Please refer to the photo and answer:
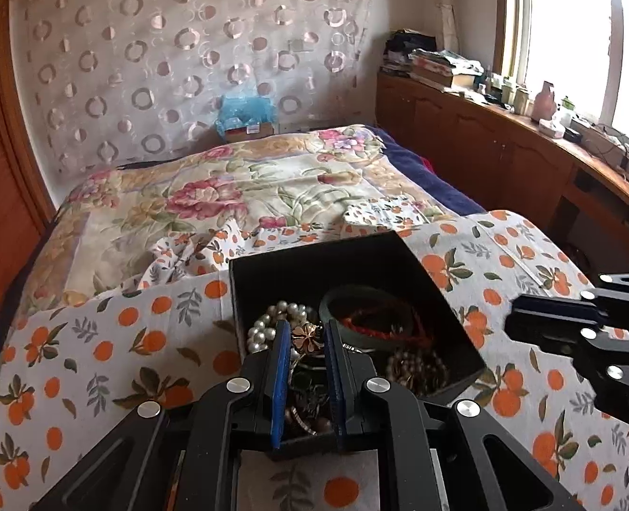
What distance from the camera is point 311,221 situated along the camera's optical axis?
2.594 ft

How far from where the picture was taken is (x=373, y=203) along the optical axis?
853 mm

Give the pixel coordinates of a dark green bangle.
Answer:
(356, 313)

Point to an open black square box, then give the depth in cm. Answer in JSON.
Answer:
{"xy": [442, 313], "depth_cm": 17.2}

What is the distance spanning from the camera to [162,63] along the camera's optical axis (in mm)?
1296

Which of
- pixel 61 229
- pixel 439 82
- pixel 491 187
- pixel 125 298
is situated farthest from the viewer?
pixel 439 82

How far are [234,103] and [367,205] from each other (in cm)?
133.2

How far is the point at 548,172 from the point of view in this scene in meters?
0.93

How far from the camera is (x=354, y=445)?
6.7 centimetres

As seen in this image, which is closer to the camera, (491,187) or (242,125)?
(491,187)

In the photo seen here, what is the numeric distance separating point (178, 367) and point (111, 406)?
6.7 centimetres

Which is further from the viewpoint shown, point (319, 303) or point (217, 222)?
point (217, 222)

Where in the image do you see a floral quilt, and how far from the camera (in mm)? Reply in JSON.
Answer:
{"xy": [232, 189], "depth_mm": 942}

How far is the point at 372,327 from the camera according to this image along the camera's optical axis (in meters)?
0.21

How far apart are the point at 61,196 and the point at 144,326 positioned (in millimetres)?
2115

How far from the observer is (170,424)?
0.06m

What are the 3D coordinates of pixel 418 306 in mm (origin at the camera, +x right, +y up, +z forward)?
(74, -36, 198)

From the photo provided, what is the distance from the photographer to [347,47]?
1605 millimetres

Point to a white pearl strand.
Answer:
(268, 321)

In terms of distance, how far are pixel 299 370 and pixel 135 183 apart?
1.14 meters

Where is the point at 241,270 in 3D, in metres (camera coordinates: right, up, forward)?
(-0.050, -0.010, 0.197)
